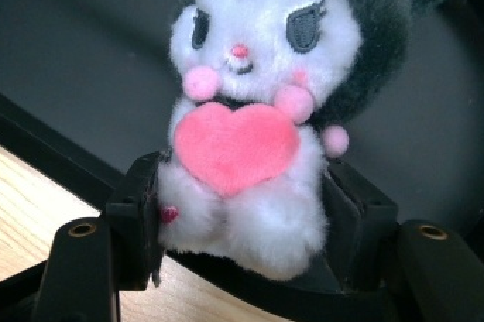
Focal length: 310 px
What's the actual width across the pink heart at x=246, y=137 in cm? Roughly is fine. about 3 cm
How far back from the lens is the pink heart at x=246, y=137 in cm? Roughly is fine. about 8 cm
